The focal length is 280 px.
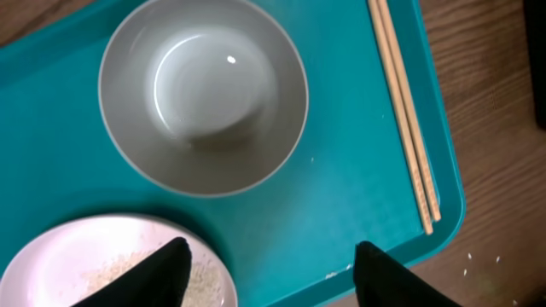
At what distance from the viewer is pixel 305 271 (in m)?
0.269

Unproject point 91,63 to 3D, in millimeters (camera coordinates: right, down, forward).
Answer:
(-126, -63, 190)

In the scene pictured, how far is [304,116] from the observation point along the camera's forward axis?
0.587 ft

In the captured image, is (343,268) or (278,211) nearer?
(278,211)

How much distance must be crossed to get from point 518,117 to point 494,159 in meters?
0.041

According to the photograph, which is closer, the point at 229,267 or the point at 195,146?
the point at 195,146

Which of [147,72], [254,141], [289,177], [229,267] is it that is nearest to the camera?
[147,72]

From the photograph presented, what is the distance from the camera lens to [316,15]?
0.651ft

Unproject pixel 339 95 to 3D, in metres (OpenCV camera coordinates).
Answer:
(0.052, -0.047, 0.219)

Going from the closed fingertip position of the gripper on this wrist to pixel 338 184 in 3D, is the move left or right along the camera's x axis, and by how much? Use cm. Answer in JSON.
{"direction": "right", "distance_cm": 5.7}

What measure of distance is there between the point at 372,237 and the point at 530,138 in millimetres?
173

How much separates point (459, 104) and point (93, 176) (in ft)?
1.007

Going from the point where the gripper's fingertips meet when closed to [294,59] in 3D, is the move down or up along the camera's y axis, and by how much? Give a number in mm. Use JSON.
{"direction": "up", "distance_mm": 94}

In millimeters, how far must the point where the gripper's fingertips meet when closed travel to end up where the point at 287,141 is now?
103

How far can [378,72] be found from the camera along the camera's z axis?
8.53 inches

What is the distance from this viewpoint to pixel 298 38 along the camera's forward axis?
0.202m

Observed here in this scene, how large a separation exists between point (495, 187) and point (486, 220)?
37 mm

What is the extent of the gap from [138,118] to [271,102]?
93mm

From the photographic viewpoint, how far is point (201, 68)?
0.644ft

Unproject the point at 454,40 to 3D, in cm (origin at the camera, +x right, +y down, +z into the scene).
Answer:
(14.3, -9.0, 21.8)

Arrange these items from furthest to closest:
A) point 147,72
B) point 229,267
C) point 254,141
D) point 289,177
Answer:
point 229,267 > point 289,177 > point 254,141 > point 147,72

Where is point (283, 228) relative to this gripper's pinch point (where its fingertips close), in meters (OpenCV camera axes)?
(0.010, 0.034, 0.155)

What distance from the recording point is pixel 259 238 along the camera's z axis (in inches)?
9.86

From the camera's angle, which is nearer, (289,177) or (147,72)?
(147,72)

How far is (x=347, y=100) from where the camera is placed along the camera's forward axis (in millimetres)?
221

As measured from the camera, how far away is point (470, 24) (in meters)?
0.216

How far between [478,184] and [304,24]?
0.224 m
